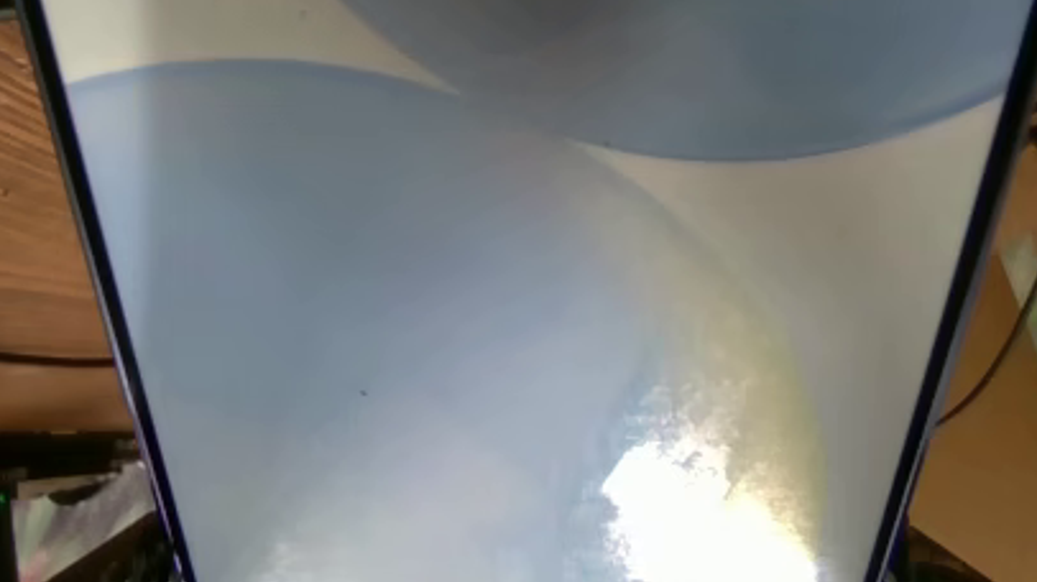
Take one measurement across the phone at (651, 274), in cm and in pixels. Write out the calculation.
Real size ≈ 7.7 cm
Edges: (93, 274), (976, 274)
Size in pixels = 976 − 93 = 883 px
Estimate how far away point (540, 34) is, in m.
0.062
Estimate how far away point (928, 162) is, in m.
0.067
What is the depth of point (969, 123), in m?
0.065
